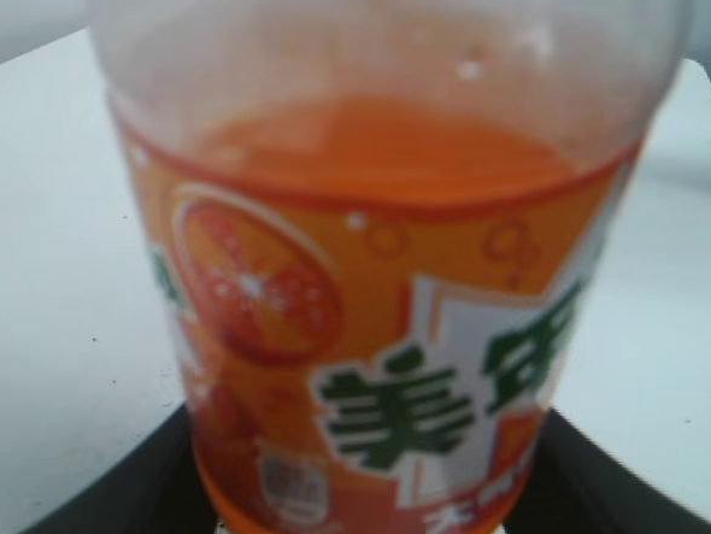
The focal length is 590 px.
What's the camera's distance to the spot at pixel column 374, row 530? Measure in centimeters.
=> ~7.6 centimeters
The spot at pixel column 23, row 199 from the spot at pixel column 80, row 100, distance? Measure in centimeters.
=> ~11.5 centimeters
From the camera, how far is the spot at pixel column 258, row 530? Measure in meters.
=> ~0.080 meters
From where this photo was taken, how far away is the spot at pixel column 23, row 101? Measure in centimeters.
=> ~39.3 centimeters
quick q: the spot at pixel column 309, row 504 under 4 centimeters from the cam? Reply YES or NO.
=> NO
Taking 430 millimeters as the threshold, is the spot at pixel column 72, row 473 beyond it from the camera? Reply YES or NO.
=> NO
